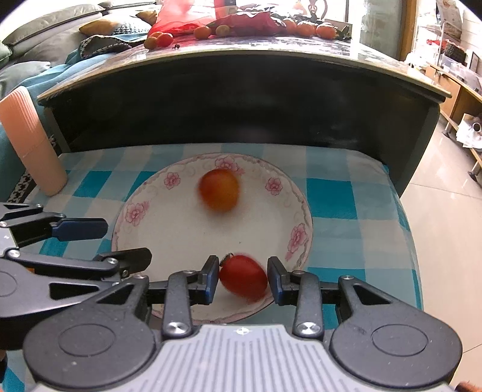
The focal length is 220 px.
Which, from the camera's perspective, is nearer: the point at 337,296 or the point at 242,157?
the point at 337,296

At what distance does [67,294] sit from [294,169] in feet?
0.838

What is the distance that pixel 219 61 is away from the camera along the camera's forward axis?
0.205 m

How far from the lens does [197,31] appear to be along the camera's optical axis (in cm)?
31.8

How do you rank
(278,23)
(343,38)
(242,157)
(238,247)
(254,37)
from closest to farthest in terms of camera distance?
(238,247)
(242,157)
(254,37)
(278,23)
(343,38)

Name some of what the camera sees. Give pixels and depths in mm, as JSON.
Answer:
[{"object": "red tomato", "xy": [243, 277], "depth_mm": 129}]

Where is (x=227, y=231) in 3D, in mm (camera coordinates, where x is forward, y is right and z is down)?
(215, -14, 21)

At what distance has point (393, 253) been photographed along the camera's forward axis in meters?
0.186

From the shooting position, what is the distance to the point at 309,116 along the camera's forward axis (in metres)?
0.248

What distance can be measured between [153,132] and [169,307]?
0.296 meters

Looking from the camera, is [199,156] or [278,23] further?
[278,23]

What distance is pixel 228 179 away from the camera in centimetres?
21.0

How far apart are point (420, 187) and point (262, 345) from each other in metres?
0.909

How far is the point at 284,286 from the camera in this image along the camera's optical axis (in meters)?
0.097

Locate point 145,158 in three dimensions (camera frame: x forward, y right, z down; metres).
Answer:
(0.309, -0.145, -0.077)

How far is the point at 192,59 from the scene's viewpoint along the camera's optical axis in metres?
0.204

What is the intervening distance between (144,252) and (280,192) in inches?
5.37

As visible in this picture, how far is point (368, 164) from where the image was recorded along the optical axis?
26.2 cm
